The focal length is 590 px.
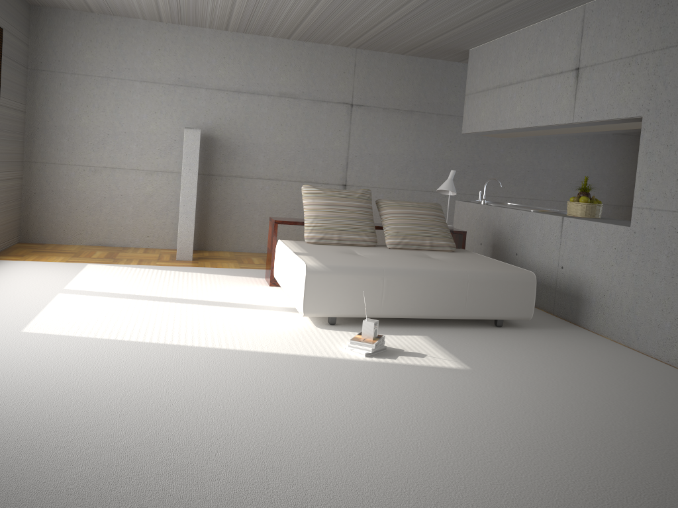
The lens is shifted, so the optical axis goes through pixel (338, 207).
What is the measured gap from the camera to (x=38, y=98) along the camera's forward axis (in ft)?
25.5

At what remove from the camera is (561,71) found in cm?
612

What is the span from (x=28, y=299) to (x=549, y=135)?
6.14m

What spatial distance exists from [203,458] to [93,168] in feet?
20.8

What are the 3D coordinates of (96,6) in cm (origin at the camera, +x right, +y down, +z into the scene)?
(-310, -257, 747)

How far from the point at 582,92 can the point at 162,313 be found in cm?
446

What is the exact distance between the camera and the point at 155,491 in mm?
2258

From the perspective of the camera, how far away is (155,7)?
7302 millimetres

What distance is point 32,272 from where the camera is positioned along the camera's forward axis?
604cm

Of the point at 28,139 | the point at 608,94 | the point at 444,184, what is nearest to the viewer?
the point at 608,94

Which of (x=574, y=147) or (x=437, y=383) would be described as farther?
(x=574, y=147)

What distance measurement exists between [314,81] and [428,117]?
1.88 metres

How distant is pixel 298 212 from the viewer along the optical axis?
8.74m

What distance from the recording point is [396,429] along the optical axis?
2.99 metres

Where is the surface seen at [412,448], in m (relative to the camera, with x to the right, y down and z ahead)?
(0.35, 1.15, 2.79)

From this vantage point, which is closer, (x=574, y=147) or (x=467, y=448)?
(x=467, y=448)

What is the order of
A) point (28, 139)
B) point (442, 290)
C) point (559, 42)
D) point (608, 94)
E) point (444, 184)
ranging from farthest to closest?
1. point (28, 139)
2. point (444, 184)
3. point (559, 42)
4. point (608, 94)
5. point (442, 290)

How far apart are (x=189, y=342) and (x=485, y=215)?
14.9ft

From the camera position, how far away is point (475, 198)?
371 inches

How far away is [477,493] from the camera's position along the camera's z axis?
2.43 metres

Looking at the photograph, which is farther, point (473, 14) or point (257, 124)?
point (257, 124)

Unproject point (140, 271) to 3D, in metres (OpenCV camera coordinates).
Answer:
(-2.22, 0.72, 6.53)

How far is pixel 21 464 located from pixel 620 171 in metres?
9.96
